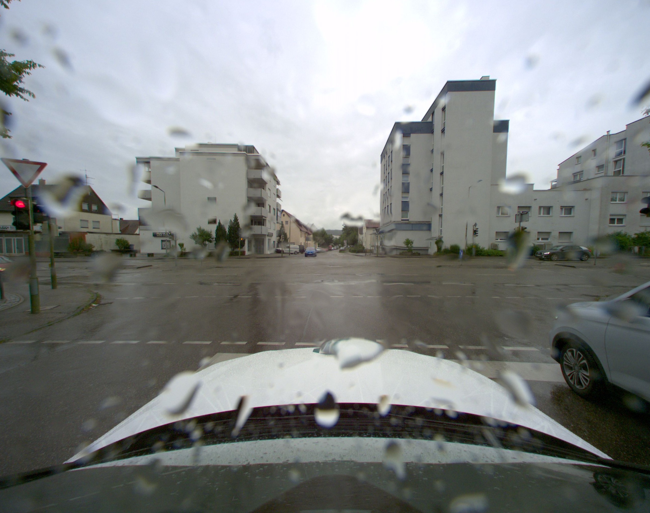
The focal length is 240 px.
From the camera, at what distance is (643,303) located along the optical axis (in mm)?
2166

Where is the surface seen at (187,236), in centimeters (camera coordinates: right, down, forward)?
(-2063, -265, 3534)

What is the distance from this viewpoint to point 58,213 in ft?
114

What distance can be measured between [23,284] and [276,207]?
121 feet

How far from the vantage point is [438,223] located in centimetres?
3332

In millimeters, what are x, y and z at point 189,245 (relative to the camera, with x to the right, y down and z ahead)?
(-20437, -1394, 35447)

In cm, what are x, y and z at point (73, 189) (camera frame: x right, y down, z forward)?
(-768, -195, 731)

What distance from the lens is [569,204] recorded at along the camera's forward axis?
3097cm

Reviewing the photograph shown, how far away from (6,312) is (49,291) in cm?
492

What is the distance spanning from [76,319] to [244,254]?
95.8 feet

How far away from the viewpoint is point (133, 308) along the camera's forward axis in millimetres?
7472

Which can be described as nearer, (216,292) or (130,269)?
(216,292)

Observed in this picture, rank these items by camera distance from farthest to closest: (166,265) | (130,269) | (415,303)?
(166,265)
(130,269)
(415,303)

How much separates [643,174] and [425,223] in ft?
89.4

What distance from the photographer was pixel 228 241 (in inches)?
1398

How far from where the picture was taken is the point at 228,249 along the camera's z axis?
35611 millimetres

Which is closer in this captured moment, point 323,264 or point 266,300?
point 266,300

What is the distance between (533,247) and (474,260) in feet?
32.0

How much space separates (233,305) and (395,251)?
32693 millimetres

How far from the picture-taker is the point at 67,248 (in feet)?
105

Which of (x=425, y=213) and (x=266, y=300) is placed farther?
(x=425, y=213)

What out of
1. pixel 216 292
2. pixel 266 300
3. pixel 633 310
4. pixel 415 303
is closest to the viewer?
pixel 633 310

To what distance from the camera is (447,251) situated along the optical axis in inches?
1180
